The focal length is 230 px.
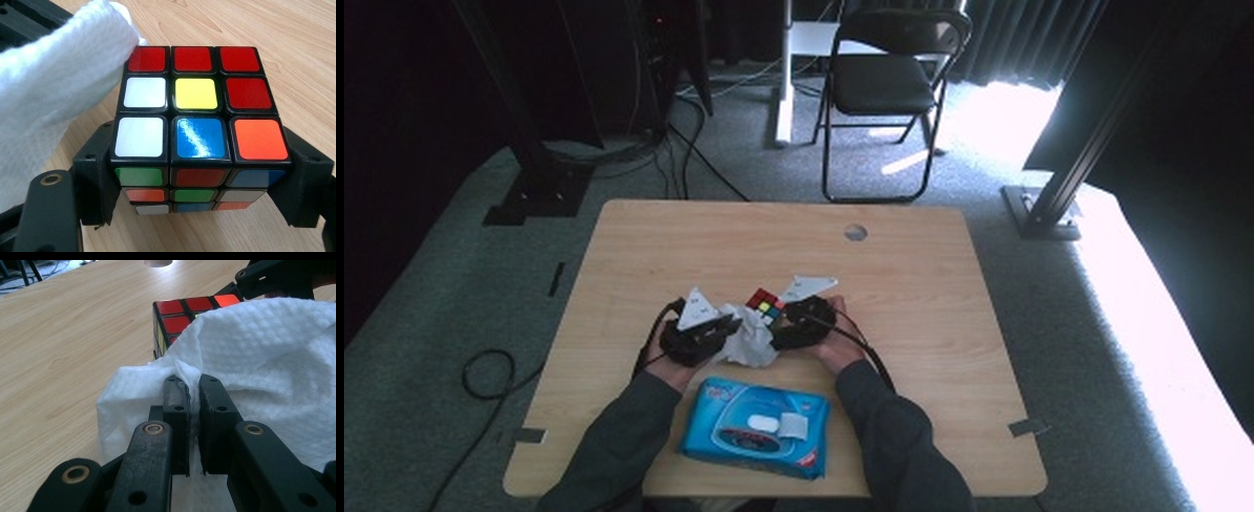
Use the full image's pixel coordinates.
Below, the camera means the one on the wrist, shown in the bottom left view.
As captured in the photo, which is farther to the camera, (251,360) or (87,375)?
(87,375)

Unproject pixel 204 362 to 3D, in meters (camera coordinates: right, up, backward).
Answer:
(0.016, 0.010, -0.100)

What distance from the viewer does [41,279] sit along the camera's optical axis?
96.1 cm

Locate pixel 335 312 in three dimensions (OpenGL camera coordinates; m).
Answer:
(0.066, 0.029, -0.088)

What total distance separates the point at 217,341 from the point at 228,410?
0.114 feet

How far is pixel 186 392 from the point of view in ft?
0.297

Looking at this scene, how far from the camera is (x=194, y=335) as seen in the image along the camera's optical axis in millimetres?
96

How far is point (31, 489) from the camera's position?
15.9cm

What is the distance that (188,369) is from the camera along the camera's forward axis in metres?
0.098

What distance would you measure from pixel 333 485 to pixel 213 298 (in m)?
0.115

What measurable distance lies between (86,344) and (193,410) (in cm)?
20.1

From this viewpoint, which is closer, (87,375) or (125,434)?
(125,434)

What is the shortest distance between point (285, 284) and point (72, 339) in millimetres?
220

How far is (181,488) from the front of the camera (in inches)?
3.56

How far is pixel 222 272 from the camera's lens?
1.171ft

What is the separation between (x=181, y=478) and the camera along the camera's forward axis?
0.090m

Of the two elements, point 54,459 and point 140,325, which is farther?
point 140,325

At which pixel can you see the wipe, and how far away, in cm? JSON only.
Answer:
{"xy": [283, 359], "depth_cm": 9.7}
